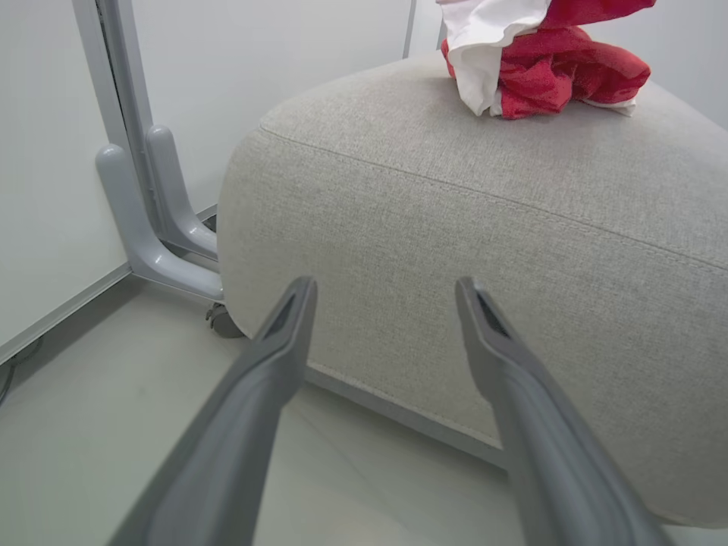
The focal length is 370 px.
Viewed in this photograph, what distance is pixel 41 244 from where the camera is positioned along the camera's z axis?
43.2cm

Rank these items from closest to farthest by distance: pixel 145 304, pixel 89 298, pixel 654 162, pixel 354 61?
pixel 654 162
pixel 89 298
pixel 145 304
pixel 354 61

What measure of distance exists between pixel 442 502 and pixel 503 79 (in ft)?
1.392

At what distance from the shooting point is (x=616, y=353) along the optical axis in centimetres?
23.2

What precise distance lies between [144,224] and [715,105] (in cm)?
140.7

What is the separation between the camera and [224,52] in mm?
583

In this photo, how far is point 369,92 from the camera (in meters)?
0.343

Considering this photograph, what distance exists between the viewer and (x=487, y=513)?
0.396 metres

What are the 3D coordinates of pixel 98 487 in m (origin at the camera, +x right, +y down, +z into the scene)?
(-0.272, 0.221, 0.398)

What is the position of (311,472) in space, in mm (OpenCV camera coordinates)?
(-58, 221, 424)

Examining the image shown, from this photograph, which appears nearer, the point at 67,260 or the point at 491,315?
the point at 491,315

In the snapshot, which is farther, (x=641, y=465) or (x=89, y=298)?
(x=89, y=298)

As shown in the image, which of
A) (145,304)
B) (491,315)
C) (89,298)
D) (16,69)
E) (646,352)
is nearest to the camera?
(491,315)

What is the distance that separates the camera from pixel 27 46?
1.154 ft

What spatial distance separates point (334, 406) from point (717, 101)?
50.65 inches

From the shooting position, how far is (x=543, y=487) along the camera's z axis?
54 mm

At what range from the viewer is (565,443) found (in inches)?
2.20

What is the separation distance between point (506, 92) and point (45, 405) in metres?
0.604

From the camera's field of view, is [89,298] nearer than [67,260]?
No

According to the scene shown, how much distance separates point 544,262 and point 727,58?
1194 mm

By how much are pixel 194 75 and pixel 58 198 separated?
25.6cm

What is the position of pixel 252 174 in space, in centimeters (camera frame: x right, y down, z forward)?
(-9.4, -8.3, 31.8)

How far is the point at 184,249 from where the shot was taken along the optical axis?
0.615 metres
